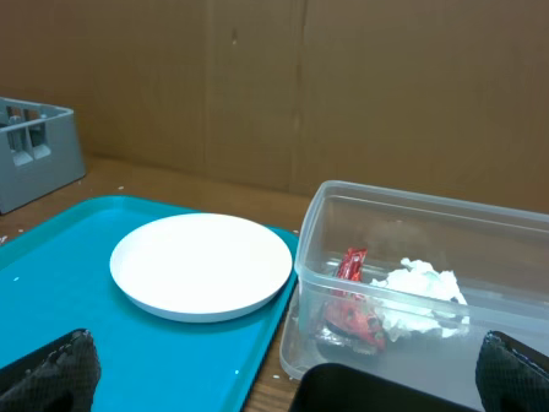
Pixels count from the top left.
Pixel [207, 334] is at a depth of 0.349 meters.
In camera coordinates, pixel [403, 258] has a depth of 0.438 meters.
Of pixel [332, 41] and pixel [36, 370], the one with the larger depth is pixel [332, 41].
The extra depth of pixel [177, 158] over pixel [380, 133] is 0.119 meters.
The camera is separated from pixel [430, 182] by 0.577 meters.
